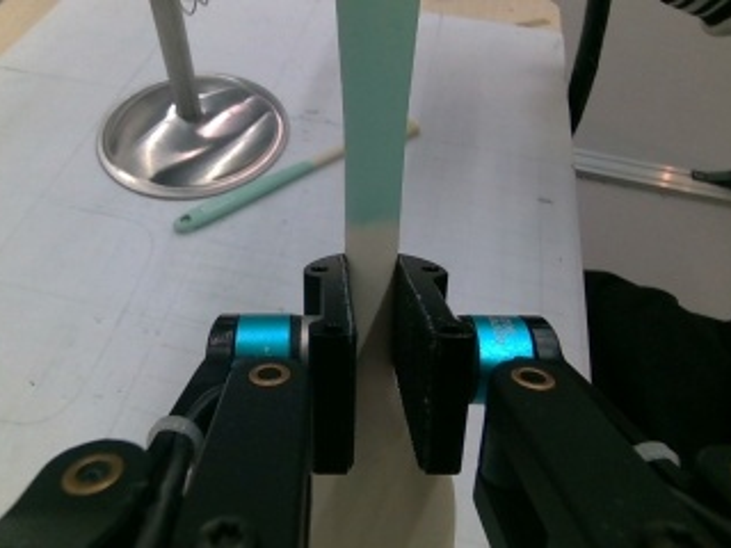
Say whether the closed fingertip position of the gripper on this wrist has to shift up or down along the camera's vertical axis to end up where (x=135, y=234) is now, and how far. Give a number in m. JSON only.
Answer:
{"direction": "up", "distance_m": 0.034}

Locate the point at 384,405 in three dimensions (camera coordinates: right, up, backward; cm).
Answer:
(0.3, -2.5, -9.4)

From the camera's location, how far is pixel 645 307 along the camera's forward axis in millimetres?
467

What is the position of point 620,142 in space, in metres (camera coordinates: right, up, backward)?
(0.672, 0.349, -1.372)

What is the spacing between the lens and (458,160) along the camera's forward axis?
0.39 metres

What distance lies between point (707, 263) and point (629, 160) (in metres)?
0.32

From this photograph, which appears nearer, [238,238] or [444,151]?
[238,238]

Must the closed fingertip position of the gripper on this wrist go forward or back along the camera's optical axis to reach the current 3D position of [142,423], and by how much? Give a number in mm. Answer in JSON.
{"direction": "forward", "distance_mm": 138}

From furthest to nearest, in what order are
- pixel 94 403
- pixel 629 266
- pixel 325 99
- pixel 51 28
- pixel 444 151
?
pixel 629 266 > pixel 51 28 > pixel 325 99 > pixel 444 151 > pixel 94 403

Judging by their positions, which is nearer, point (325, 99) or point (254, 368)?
point (254, 368)

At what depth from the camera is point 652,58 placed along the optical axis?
154.5 centimetres

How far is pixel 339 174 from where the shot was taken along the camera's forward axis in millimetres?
367

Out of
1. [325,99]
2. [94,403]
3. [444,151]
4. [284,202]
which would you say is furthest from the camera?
[325,99]

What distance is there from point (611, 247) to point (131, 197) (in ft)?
3.70

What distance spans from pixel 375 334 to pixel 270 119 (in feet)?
1.10

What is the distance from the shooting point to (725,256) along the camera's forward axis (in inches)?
47.44

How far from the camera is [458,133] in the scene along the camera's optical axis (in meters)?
0.41

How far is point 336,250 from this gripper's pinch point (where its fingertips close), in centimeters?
21.7

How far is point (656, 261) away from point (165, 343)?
3.916ft

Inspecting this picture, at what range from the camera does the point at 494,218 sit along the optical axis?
0.36 m

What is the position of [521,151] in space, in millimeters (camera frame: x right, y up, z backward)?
(121, 96, -399)

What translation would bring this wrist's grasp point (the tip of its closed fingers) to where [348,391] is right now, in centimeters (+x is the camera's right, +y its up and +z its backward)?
(-0.2, -1.0, 4.0)

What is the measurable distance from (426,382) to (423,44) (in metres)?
0.47

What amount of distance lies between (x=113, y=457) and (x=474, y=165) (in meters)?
0.36

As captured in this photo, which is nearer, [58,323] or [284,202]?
[58,323]

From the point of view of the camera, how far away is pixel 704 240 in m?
1.23

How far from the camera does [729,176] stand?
51.07 inches
